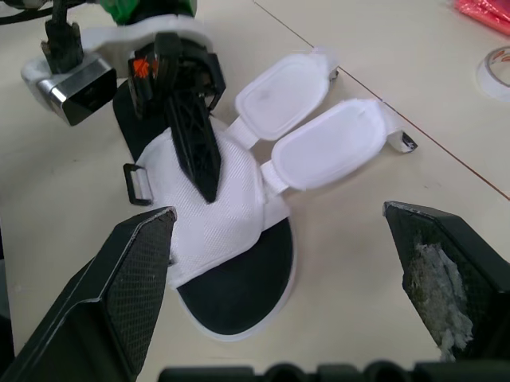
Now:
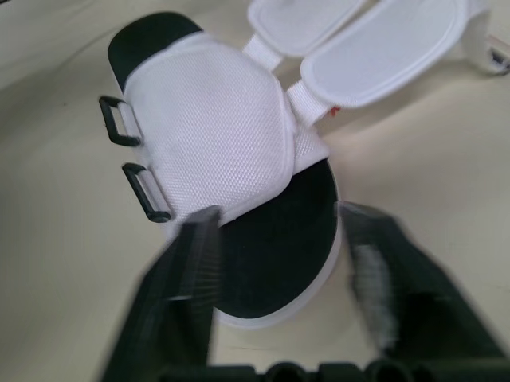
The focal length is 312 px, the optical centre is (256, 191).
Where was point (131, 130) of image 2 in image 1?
[145, 193]
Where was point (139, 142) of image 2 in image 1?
[150, 203]
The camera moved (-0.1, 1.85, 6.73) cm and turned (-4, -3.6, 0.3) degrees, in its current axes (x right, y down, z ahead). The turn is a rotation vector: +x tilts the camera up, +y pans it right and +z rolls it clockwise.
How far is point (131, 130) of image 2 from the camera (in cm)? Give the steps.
Match in image 1: (145, 193)
Lens distortion: small
Corrected for the turn = (145, 193) rotated by (4, 3.6, -0.3) degrees = (166, 172)
Parallax in y = 172 - 130 = 42 px
Pixels from centre = 172 - 191 = -19 px
Depth = (focal length × move down - pixels from centre × move ahead) / parallax = (312 × 1.85 - (-19) × 6.73) / 42 = (577.2 - (-127.87)) / 42 = 705.07 / 42 = 16.8 cm
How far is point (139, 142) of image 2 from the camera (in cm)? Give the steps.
Match in image 1: (150, 203)
Lens distortion: small
Corrected for the turn = (150, 203) rotated by (4, 3.6, -0.3) degrees = (171, 182)
Parallax in y = 182 - 142 = 40 px
Pixels from centre = 182 - 191 = -9 px
Depth = (focal length × move down - pixels from centre × move ahead) / parallax = (312 × 1.85 - (-9) × 6.73) / 40 = (577.2 - (-60.57)) / 40 = 637.77 / 40 = 15.9 cm
